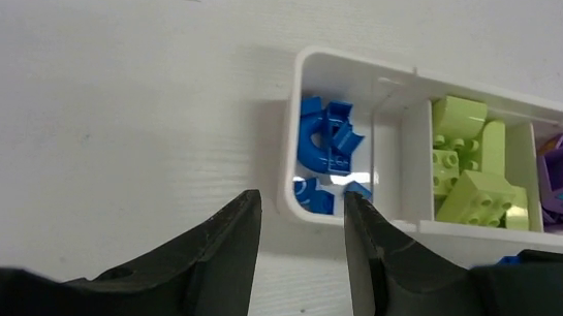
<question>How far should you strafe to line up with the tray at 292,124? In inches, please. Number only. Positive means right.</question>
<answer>-0.4</answer>
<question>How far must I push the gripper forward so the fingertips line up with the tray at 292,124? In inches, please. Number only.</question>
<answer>2.4</answer>
